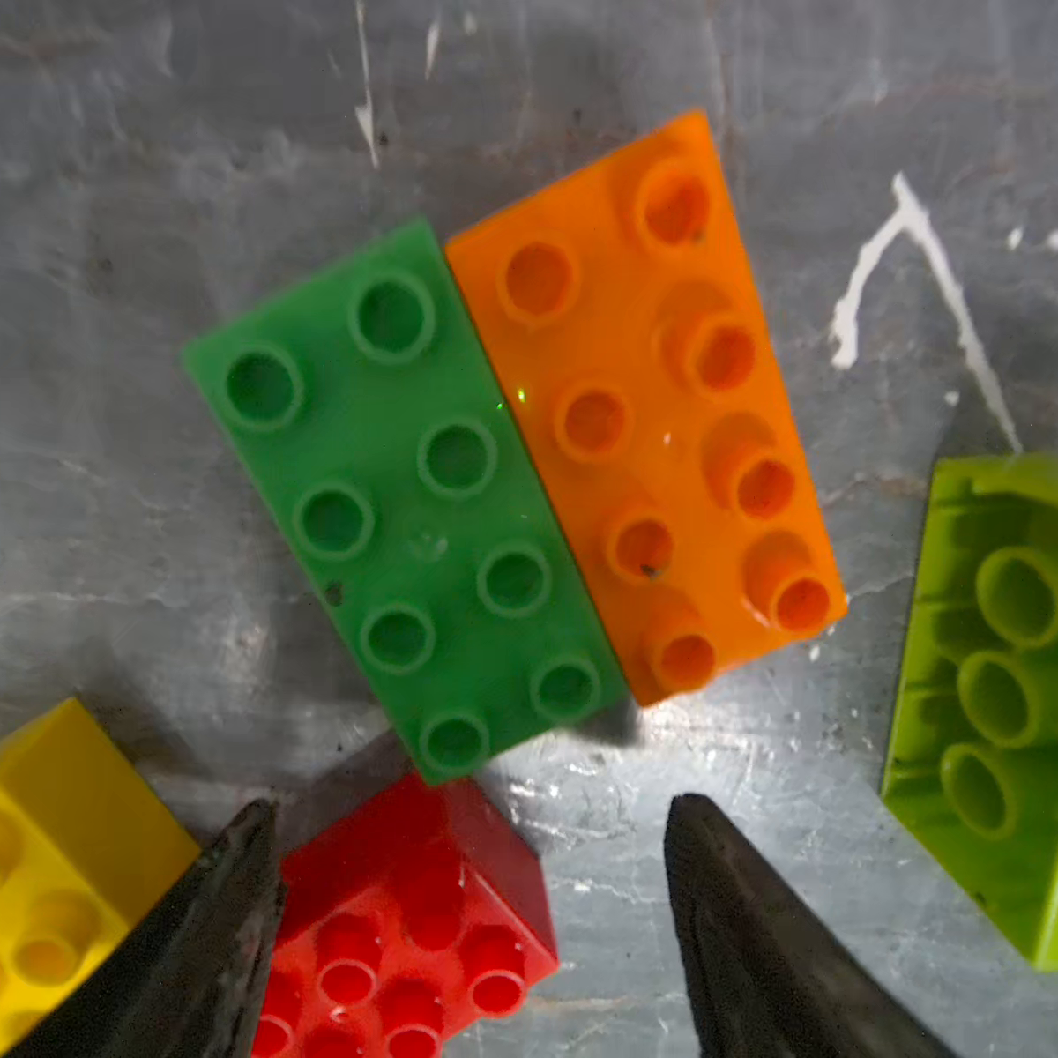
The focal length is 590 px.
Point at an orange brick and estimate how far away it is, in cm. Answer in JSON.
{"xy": [607, 284], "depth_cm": 6.6}
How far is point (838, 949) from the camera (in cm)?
6.0
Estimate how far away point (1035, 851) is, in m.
0.086
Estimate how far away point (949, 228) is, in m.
0.087
